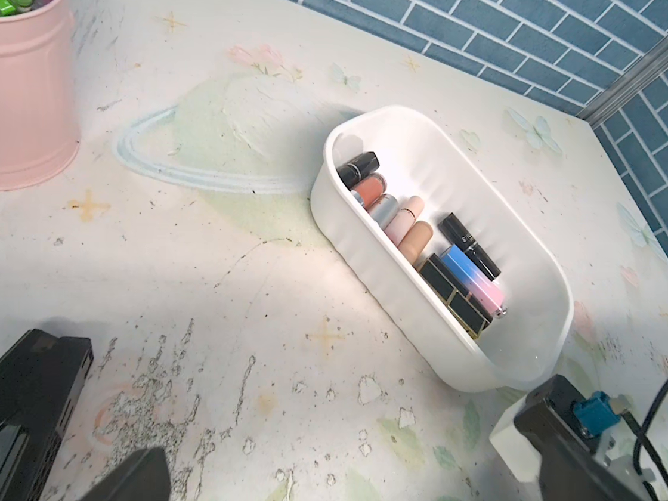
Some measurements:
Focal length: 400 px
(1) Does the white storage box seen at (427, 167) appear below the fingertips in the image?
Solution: no
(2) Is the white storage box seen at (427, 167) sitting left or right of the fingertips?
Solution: right
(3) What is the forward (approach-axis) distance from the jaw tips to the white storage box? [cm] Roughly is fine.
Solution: 34
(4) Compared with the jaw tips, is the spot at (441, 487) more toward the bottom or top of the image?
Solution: bottom
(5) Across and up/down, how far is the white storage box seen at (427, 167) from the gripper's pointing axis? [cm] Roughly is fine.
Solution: 8 to the right, then 5 down
